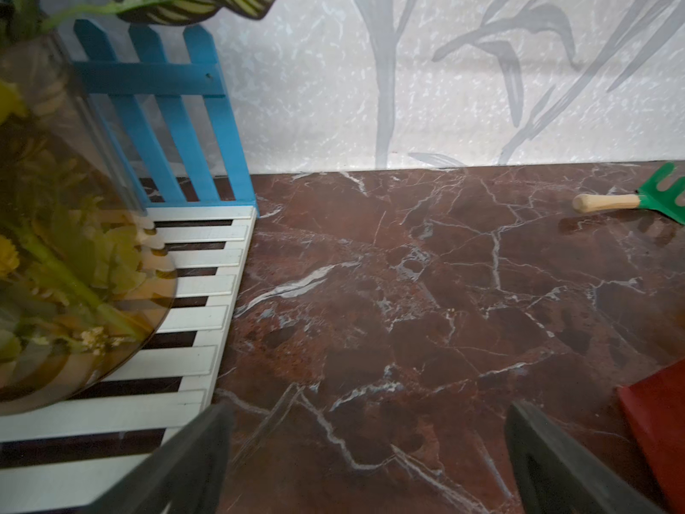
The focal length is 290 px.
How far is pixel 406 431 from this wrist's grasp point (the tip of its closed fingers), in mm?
122

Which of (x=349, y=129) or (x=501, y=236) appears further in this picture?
(x=349, y=129)

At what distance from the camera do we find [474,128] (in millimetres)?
415

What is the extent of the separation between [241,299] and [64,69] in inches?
6.85

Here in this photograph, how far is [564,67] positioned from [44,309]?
0.58 meters

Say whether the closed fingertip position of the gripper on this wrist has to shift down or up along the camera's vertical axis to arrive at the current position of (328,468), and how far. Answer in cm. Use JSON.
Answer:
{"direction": "down", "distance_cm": 7.5}

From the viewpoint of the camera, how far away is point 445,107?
0.39 metres

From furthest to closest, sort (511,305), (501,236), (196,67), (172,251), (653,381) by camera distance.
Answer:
(501,236) > (172,251) > (511,305) > (196,67) > (653,381)

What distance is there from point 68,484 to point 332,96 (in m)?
0.40

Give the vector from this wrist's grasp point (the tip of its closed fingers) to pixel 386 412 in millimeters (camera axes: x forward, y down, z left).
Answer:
(108, 53, -23)

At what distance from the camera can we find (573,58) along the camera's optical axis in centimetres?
36.0

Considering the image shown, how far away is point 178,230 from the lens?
0.989ft

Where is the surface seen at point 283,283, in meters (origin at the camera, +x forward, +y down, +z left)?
(0.280, 0.024, 0.054)

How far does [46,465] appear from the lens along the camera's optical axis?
17.8cm

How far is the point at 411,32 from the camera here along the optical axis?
0.34 meters

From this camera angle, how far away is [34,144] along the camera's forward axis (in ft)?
0.52

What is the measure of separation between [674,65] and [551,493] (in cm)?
60.7

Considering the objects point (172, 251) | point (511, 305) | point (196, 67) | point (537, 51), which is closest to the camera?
point (196, 67)

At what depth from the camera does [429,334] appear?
9.48 inches

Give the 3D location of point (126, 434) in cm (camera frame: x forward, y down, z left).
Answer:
(18.7, 10.1, 12.9)

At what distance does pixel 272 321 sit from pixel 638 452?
281 millimetres

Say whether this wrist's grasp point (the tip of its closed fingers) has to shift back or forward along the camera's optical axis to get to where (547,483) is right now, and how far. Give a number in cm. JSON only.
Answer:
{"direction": "back", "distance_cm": 2.1}

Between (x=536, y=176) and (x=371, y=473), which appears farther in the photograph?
(x=536, y=176)

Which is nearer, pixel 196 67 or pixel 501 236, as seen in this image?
pixel 196 67

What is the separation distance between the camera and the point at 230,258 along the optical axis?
0.906 feet

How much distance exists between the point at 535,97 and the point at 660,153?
0.30m

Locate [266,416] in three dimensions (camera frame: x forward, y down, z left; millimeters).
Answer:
(205, 103, 51)
